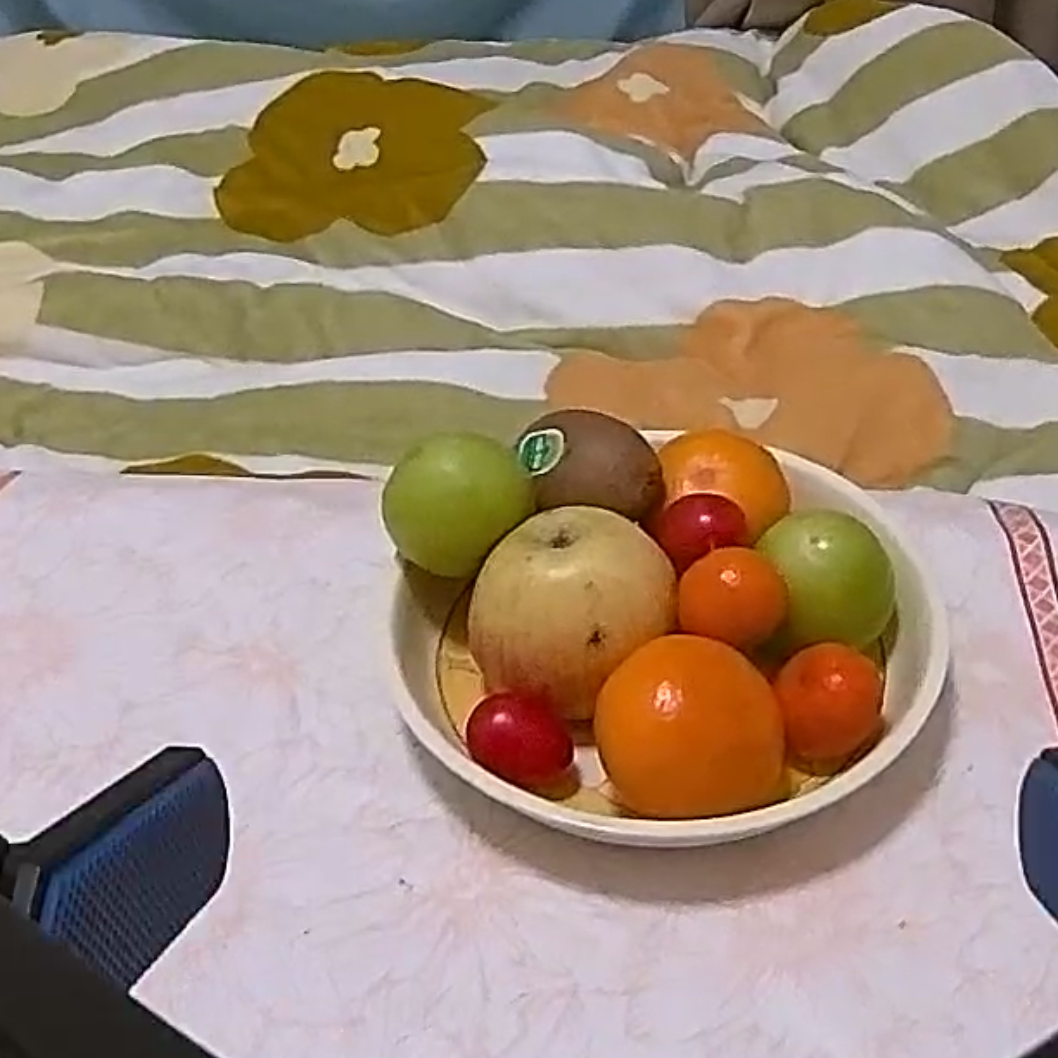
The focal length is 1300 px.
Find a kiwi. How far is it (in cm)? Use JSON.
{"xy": [592, 467], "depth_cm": 46.6}
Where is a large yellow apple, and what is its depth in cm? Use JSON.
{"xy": [571, 614], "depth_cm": 41.3}
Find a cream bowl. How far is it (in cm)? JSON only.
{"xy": [863, 771], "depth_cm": 39.0}
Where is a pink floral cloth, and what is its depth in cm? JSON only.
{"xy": [182, 640], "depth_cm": 48.0}
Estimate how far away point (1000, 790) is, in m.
0.426
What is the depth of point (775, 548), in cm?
44.7
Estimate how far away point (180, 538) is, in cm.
52.6
